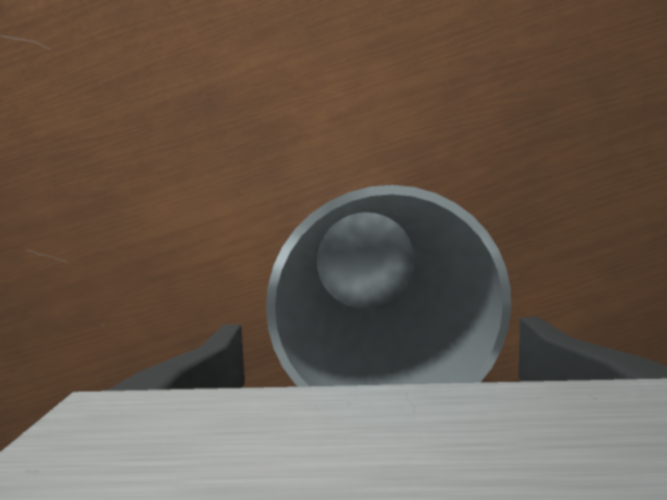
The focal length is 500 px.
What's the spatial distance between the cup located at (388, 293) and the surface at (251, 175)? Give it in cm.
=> 9.7cm.
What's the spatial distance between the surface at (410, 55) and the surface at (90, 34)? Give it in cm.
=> 16.4cm.
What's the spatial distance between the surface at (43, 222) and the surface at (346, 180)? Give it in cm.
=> 16.4cm.
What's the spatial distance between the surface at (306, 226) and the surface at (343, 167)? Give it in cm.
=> 10.8cm.
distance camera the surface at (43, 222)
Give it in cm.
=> 27.0cm.
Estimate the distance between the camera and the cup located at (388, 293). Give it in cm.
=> 27.4cm.
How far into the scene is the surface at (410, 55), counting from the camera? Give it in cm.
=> 26.1cm.
